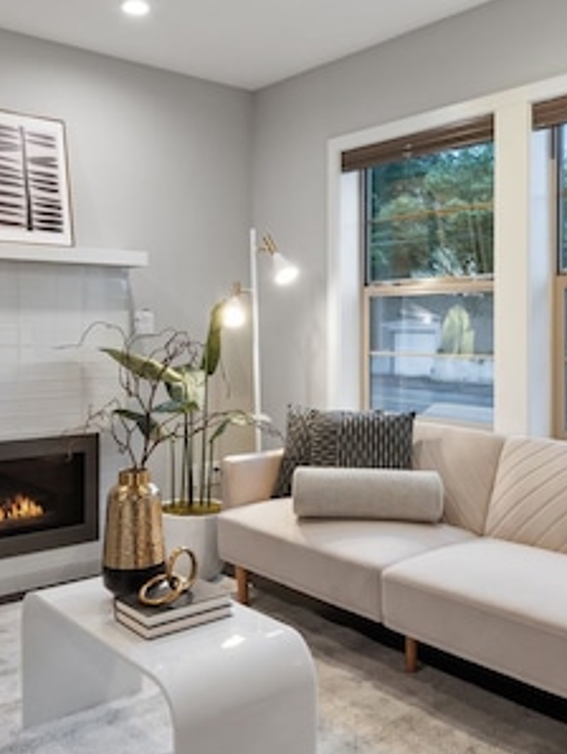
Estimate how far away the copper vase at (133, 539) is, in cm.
209.8
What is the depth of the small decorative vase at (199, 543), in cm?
357.2
